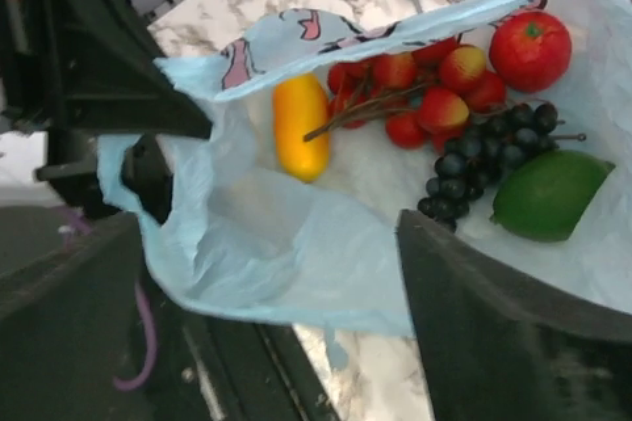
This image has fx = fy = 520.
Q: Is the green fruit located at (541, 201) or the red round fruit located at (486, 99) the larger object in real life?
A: the green fruit
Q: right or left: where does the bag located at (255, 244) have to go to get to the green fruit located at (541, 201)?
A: right
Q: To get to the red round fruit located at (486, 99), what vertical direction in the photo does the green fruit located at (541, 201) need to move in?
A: up
